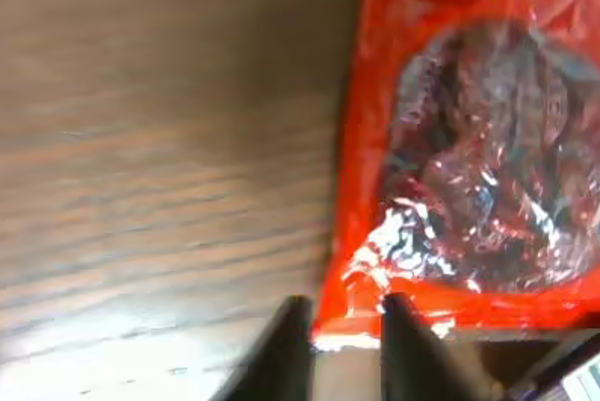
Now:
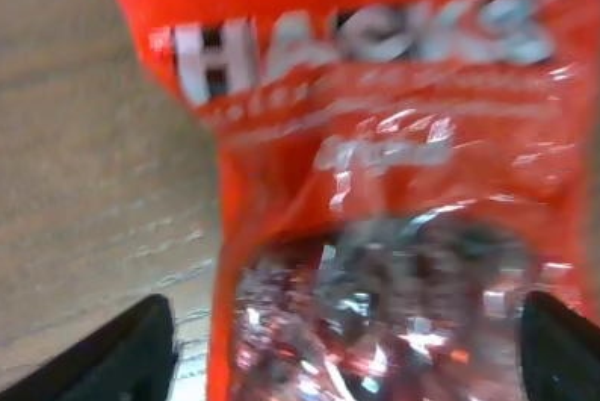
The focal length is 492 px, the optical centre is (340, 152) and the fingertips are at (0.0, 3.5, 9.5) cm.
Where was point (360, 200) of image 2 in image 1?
[524, 7]
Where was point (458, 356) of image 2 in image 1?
[560, 151]
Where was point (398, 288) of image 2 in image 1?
[528, 90]
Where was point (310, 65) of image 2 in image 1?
out of view
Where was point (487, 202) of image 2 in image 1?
[588, 41]
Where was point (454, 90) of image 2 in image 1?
out of view
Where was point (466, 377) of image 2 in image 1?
[562, 168]
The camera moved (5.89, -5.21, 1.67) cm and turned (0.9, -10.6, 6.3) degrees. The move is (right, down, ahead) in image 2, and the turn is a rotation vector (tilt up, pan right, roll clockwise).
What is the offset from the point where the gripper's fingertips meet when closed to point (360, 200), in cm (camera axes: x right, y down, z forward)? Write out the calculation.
Match in image 1: (524, 7)
Lens distortion: small
With the camera's turn undone = (524, 7) rotated by (-0.9, 10.6, -6.3) degrees = (616, -23)
Parallax in x = 616 - 360 = 256 px
Pixels from centre = 616 - 340 = 276 px
Depth = (focal length · move right - pixels from centre · move ahead) / parallax = (492 · 5.89 - 276 · 1.67) / 256 = (2897.88 - 460.92) / 256 = 2436.96 / 256 = 9.5 cm
Right of the camera = (x - centre x) · depth / focal length = (360 - 340) · 9.5 / 492 = 0.4 cm
Down from the camera = (y - centre y) · depth / focal length = (200 - 152) · 9.5 / 492 = 0.9 cm
Offset = (right, down, depth) - fingertips = (0.4, 0.9, 9.5) - (0.0, 3.5, 9.5) = (0.4, -2.6, 0.0) cm
Between the fingers? no
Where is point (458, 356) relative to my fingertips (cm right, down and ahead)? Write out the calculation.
Match in image 1: (560, 151)
Lens distortion: small
With the camera's turn undone = (560, 151) rotated by (-0.9, 10.6, -6.3) degrees = (679, 127)
Parallax in y = 127 - 356 = -229 px
Pixels from centre = 127 - 152 = -25 px
Depth = (focal length · move down - pixels from centre · move ahead) / parallax = (492 · (-5.21) - (-25) · 1.67) / (-229) = (-2563.32 - (-41.75)) / (-229) = -2521.57 / (-229) = 11.0 cm
Right of the camera = (x - centre x) · depth / focal length = (458 - 340) · 11.0 / 492 = 2.6 cm
Down from the camera = (y - centre y) · depth / focal length = (356 - 152) · 11.0 / 492 = 4.6 cm
Offset = (right, down, depth) - fingertips = (2.6, 4.6, 11.0) - (0.0, 3.5, 9.5) = (2.6, 1.1, 1.5) cm
Between the fingers? maybe
